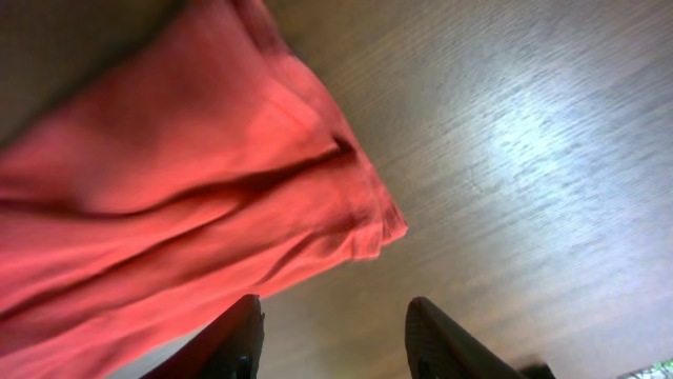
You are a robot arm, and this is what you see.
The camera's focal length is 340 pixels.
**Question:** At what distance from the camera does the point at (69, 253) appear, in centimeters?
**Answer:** 18.3 centimeters, roughly.

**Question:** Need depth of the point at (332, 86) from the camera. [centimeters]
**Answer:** That's 15.7 centimeters.

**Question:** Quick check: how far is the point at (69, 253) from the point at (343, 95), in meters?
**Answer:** 0.169 meters or so.

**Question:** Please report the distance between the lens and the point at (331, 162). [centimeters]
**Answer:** I'd estimate 17.3 centimeters.

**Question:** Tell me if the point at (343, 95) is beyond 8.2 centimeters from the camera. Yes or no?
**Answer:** yes

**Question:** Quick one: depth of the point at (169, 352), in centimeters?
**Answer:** It's roughly 25.2 centimeters from the lens.

